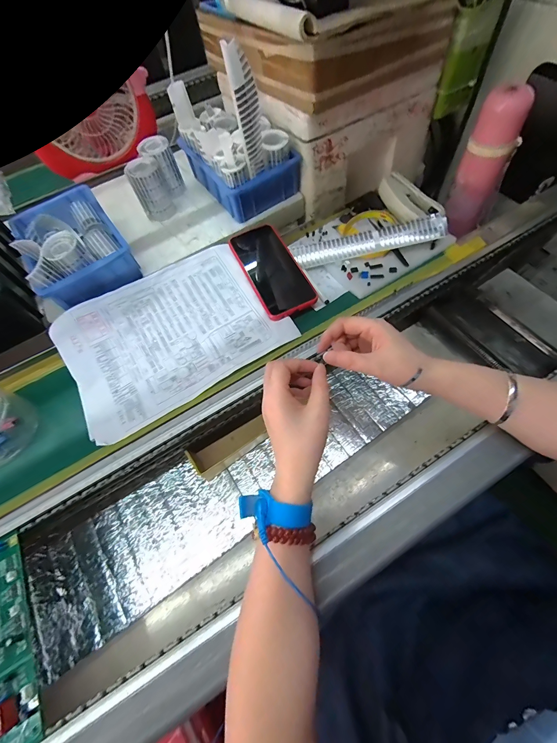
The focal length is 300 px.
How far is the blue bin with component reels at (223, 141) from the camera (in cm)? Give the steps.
Opposite edges: (166, 33), (264, 211)
True span ≈ 30.6 cm
Span in pixels = sqrt((264 - 166)^2 + (211 - 33)^2) = 203 px
Distance = focal length * true span / span in pixels = 300 * 30.6 / 203 = 45.2 cm
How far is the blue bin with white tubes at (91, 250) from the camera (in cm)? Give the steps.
Opposite edges: (49, 199), (95, 297)
True span ≈ 16.1 cm
Span in pixels = sqrt((95 - 49)^2 + (297 - 199)^2) = 108 px
Distance = focal length * true span / span in pixels = 300 * 16.1 / 108 = 44.7 cm
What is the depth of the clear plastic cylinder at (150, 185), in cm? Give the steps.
Opposite edges: (135, 158), (166, 220)
True span ≈ 11.4 cm
Span in pixels = sqrt((166 - 135)^2 + (220 - 158)^2) = 69 px
Distance = focal length * true span / span in pixels = 300 * 11.4 / 69 = 49.6 cm
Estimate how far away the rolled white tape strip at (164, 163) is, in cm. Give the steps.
Opposite edges: (142, 140), (184, 191)
True span ≈ 11.3 cm
Span in pixels = sqrt((184 - 142)^2 + (191 - 140)^2) = 66 px
Distance = focal length * true span / span in pixels = 300 * 11.3 / 66 = 51.4 cm
